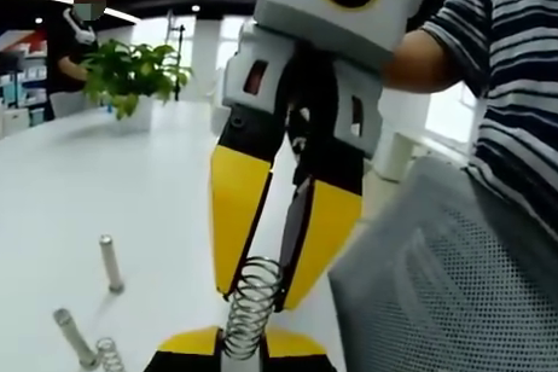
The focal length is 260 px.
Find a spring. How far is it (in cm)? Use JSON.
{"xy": [254, 298], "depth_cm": 8.2}
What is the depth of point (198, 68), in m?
4.157
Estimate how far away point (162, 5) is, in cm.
343.3
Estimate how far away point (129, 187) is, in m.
0.396
